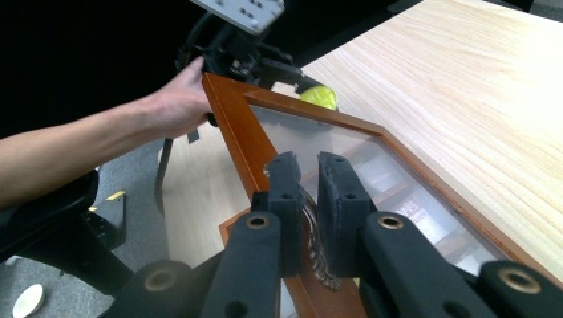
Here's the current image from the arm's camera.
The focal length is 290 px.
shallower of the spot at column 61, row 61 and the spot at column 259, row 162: the spot at column 259, row 162
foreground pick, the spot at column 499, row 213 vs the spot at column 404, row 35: the spot at column 499, row 213
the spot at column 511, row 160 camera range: 29.2 centimeters
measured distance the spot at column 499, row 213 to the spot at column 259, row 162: 24.9 centimeters
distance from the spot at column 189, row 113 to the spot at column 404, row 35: 38.6 centimeters
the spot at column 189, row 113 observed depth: 30.3 centimeters
